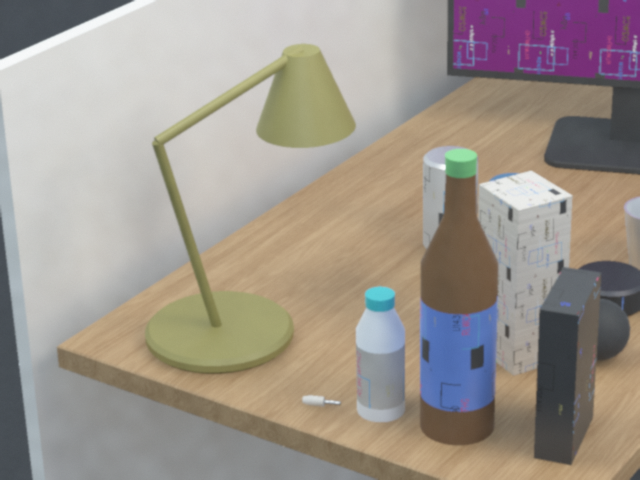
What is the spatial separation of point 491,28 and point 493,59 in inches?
1.77

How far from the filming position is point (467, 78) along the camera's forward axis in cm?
267.4

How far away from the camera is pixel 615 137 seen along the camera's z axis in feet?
7.75

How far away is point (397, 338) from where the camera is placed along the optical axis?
1.71 metres

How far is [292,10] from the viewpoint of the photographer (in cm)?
221.2

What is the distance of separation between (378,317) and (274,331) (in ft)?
0.70

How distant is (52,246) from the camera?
191.2 centimetres

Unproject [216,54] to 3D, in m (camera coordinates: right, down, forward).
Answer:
(-0.127, -0.228, 2.092)

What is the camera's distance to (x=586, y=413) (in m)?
1.71

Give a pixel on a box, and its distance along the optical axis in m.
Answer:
[524, 257], 1.766 m

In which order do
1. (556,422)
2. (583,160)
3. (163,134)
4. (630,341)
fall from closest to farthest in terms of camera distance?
(556,422)
(163,134)
(630,341)
(583,160)

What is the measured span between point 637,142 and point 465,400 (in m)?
0.79

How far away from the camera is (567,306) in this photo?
161.1 centimetres

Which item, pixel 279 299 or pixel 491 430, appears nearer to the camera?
pixel 491 430

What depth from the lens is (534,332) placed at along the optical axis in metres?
1.81

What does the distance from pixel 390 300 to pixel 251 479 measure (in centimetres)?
76.8

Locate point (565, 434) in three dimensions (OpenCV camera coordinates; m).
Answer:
(0.239, 0.189, 1.658)

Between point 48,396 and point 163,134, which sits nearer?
point 163,134
